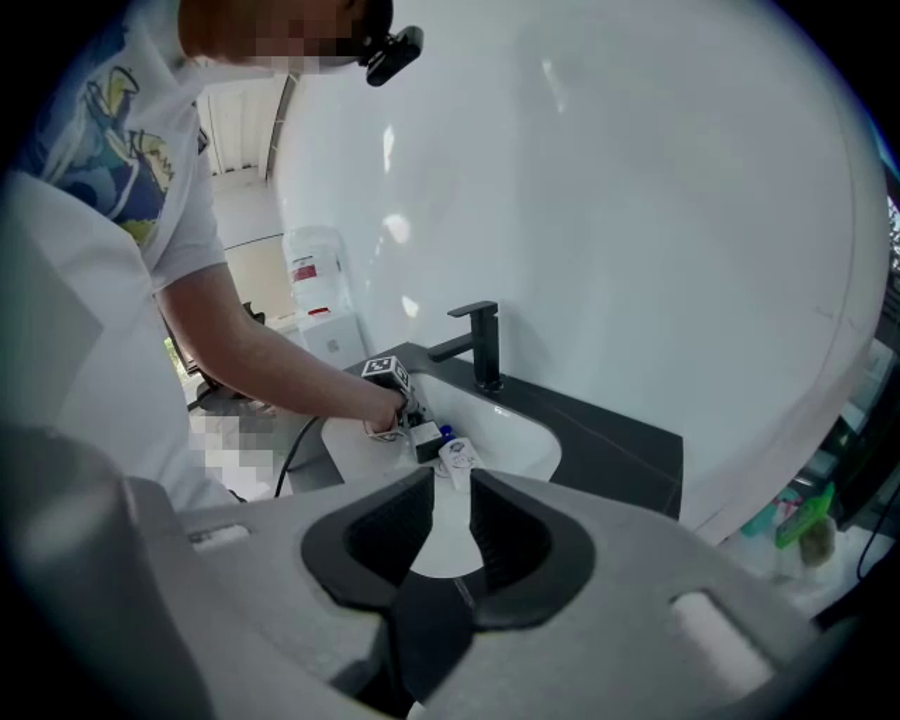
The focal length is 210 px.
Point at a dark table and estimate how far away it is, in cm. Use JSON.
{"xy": [619, 436], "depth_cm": 29.5}
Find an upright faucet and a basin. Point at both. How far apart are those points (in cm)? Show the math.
Upright faucet: pixel (481, 346), depth ≈ 43.4 cm
Basin: pixel (513, 436), depth ≈ 39.9 cm
Gap across the image ≈ 19.0 cm
Depth gap = 43.4 - 39.9 = 3.5 cm
Straight-line distance = √(gap across the image² + depth gap²) = √(19.0² + 3.5²) = 19.3 cm
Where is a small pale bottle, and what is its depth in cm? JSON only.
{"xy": [456, 452], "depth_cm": 42.6}
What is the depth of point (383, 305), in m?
0.819
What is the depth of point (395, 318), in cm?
78.3
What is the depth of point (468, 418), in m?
0.480
